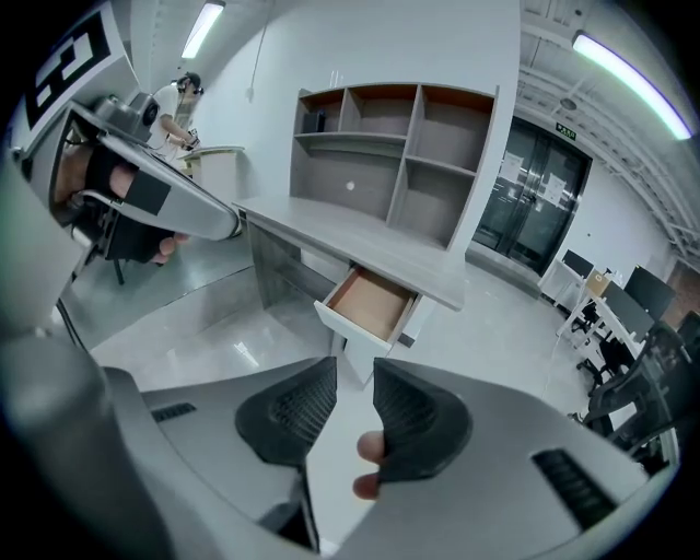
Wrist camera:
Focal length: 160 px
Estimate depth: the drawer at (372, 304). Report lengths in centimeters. That's 45.4 centimeters.
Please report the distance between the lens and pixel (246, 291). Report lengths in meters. Pixel (246, 291) sits about 1.008 meters away.
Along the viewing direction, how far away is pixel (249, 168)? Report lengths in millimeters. Roughly 1224 millimeters from the viewpoint.
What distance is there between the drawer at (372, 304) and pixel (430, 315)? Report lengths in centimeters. Around 105.3 centimeters, point to point.
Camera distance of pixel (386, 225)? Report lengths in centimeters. 63.1 centimeters or so.
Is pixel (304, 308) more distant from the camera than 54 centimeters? Yes
